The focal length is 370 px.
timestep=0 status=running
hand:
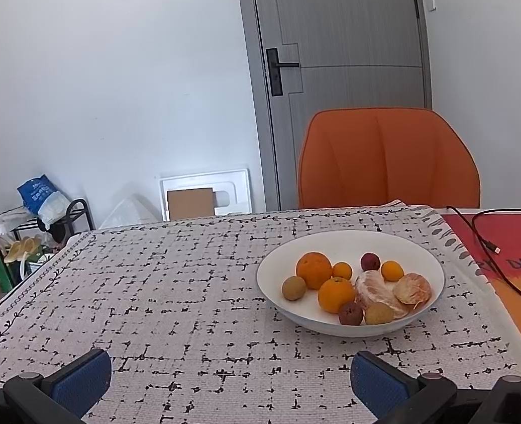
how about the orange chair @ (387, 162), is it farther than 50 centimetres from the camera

yes

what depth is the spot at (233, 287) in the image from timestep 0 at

approximately 45 centimetres

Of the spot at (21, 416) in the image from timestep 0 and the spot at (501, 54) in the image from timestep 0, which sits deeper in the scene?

the spot at (501, 54) in the image from timestep 0

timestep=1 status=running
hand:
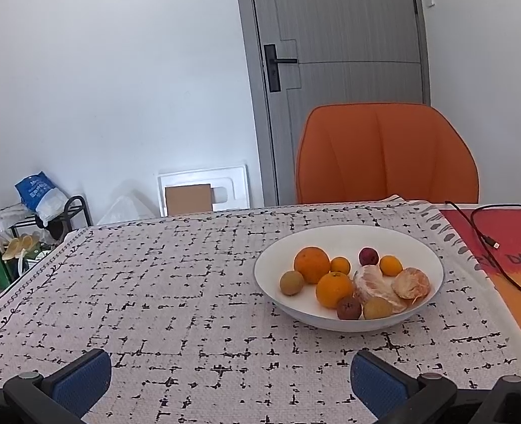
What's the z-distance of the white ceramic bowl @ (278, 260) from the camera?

approximately 44 centimetres

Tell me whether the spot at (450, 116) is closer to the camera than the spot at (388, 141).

no

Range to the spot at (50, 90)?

approximately 178 centimetres

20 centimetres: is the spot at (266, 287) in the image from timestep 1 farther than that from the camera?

yes

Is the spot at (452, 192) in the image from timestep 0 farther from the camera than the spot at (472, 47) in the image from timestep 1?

no

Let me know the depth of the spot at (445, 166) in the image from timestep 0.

approximately 87 centimetres

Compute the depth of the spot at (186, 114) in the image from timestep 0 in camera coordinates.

approximately 183 centimetres

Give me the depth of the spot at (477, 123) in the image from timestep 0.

approximately 129 centimetres

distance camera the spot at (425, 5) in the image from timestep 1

approximately 151 centimetres

